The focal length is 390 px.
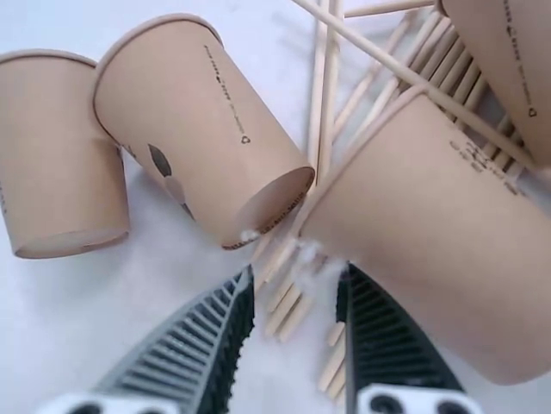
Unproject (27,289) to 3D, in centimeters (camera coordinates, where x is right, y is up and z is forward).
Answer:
(-14.5, -4.7, 22.7)

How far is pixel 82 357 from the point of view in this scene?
20.7 centimetres

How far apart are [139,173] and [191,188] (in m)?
0.088

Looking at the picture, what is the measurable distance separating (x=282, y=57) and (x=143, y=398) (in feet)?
0.631

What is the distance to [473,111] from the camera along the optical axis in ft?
0.604

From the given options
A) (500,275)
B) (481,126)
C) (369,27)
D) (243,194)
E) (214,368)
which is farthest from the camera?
(369,27)

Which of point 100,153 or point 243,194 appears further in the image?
point 100,153

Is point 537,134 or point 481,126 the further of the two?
point 481,126

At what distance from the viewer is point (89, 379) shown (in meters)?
0.203

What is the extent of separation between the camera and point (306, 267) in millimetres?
186

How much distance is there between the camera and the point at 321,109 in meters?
0.204

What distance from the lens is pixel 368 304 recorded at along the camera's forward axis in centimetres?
10.7

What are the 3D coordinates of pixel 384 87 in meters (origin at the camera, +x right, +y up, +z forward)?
(0.054, 0.060, 0.195)

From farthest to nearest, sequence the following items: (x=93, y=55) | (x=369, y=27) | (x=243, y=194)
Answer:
(x=93, y=55), (x=369, y=27), (x=243, y=194)

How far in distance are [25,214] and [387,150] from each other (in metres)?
0.155

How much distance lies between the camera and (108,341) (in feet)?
0.674

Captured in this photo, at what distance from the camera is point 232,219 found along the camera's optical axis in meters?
0.148

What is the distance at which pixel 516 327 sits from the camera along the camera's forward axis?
0.117m

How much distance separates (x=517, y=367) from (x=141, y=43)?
175 mm

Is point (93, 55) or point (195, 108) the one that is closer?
point (195, 108)

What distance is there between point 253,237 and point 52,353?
13.1 centimetres

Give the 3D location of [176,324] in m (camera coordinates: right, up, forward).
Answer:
(-0.026, -0.030, 0.100)
